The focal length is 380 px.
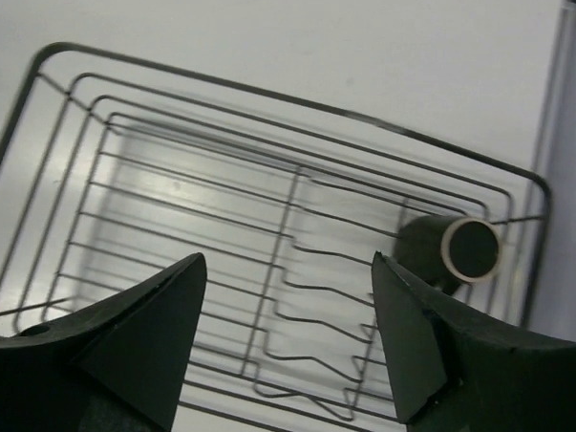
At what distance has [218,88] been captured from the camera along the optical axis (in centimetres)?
39.6

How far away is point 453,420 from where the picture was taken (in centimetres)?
7.1

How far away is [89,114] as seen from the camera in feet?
1.277

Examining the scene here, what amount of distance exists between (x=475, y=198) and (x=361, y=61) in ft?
0.614

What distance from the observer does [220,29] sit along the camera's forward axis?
401 millimetres

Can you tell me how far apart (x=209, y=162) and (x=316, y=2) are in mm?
209

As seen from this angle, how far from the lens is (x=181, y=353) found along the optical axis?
12.5 cm

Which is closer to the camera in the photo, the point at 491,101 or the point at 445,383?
the point at 445,383

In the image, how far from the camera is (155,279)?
0.379ft

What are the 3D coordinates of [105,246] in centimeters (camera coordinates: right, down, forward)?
(-18.2, 3.0, 37.9)

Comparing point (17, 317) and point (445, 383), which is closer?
point (445, 383)

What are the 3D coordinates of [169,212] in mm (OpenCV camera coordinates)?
(-119, -3, 381)

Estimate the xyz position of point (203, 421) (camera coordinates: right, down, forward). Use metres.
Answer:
(-0.081, 0.197, 0.362)

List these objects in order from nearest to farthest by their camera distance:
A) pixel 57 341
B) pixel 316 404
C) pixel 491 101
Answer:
pixel 57 341 < pixel 316 404 < pixel 491 101

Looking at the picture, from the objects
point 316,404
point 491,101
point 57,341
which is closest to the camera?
point 57,341

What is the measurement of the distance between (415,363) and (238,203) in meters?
0.304

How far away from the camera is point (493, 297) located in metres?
0.375

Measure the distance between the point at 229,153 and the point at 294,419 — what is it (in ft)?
0.885

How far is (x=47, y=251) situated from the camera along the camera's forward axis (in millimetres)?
380

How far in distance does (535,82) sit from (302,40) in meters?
0.257

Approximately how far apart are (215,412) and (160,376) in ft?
0.960

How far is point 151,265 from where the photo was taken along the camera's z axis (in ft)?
1.230

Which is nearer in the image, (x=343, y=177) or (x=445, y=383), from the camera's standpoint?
(x=445, y=383)
